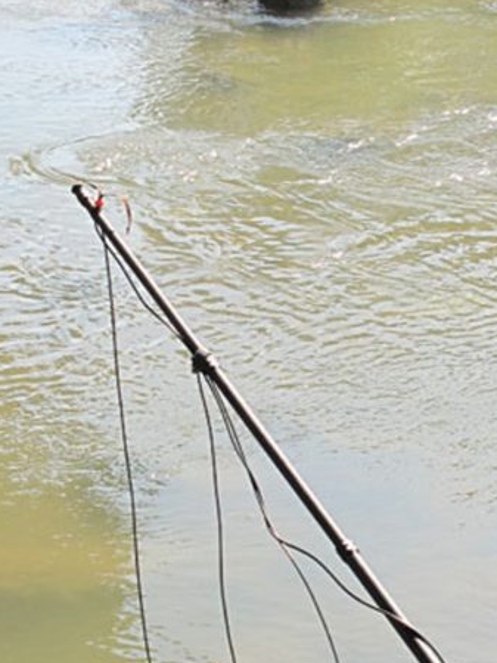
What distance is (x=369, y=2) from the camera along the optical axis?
11617 mm

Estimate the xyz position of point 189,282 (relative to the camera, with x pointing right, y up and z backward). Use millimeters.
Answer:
(-250, 205, -7119)

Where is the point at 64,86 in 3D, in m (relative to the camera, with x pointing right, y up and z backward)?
(-1.06, 1.41, -9.77)

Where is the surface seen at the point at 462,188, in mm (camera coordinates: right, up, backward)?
(1039, 694, -8096)

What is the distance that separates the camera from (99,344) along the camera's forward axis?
21.3 ft

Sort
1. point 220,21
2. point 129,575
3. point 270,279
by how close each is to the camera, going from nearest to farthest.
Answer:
point 129,575, point 270,279, point 220,21

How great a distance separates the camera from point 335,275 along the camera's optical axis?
23.6 ft

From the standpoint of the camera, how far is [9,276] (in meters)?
7.12

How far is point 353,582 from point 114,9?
24.1 ft

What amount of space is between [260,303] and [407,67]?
140 inches

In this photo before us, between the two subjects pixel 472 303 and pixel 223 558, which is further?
pixel 472 303

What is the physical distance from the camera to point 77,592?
482 centimetres

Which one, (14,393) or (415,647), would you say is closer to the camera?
(415,647)

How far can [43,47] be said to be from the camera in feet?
34.6

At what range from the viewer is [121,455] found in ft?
18.5

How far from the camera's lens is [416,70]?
9.98 meters

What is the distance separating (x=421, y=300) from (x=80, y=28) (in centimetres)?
484

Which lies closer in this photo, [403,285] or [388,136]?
[403,285]

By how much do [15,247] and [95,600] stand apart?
2.95 metres

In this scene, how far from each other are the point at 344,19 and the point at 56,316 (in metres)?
5.03

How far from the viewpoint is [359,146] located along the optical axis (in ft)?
28.6

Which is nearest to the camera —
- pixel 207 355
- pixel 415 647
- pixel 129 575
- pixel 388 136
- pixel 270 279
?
pixel 415 647

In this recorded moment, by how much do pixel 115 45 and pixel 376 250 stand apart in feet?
12.3
